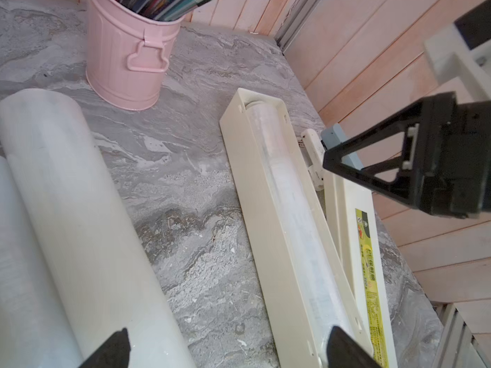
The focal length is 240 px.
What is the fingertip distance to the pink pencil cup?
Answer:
25.8 cm
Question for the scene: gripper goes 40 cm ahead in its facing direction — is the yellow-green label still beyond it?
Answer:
No
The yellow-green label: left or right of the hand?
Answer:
Right
